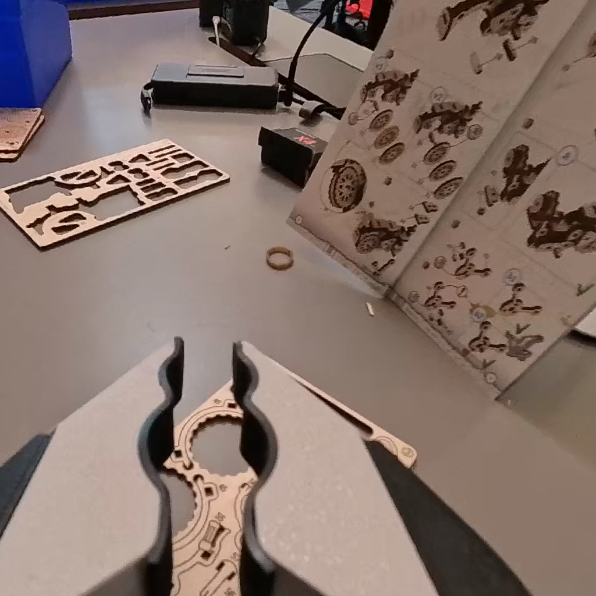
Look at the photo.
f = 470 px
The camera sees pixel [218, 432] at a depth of 20.8 cm.
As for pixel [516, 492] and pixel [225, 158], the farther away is pixel [225, 158].
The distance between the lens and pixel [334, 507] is 7.6 cm.
